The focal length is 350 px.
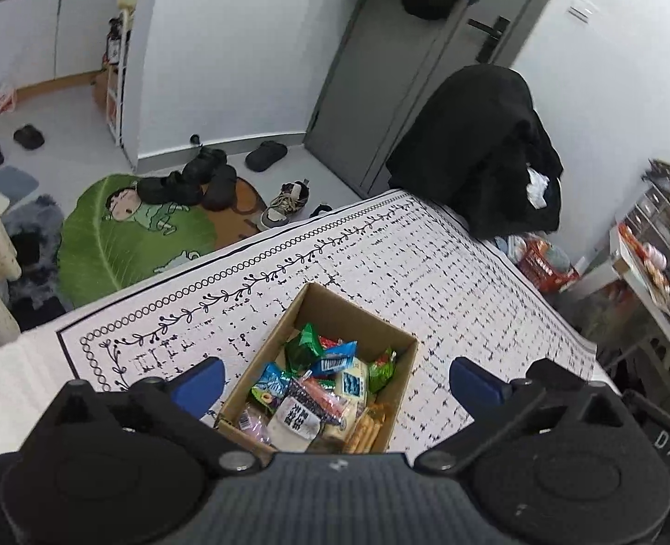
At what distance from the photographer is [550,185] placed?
80.5cm

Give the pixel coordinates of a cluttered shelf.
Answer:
(660,256)

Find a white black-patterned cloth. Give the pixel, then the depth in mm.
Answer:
(433, 265), 649 mm

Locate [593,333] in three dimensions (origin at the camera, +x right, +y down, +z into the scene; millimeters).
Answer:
(826, 192, 860)

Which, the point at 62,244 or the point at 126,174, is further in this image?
the point at 126,174

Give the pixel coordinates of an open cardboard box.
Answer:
(291, 325)

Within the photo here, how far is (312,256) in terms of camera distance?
1.840ft

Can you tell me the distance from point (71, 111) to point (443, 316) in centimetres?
202.8

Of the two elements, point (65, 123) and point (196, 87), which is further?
point (65, 123)

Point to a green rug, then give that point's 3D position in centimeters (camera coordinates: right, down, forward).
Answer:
(124,237), at (-68.5, -11.5, 96.8)

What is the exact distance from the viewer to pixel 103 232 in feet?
3.111

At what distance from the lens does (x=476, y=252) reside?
729 millimetres

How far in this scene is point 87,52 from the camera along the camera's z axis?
1398mm

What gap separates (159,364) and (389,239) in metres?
0.465

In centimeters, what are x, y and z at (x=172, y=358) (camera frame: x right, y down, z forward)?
(-19.6, 10.3, 37.4)

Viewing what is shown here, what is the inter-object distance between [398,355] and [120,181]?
48.71 inches

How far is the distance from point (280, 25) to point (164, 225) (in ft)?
2.990

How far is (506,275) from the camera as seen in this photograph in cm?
71.6

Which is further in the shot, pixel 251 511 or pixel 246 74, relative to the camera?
pixel 246 74

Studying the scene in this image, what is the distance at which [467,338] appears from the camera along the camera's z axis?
552 millimetres

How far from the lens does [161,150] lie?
3.968ft
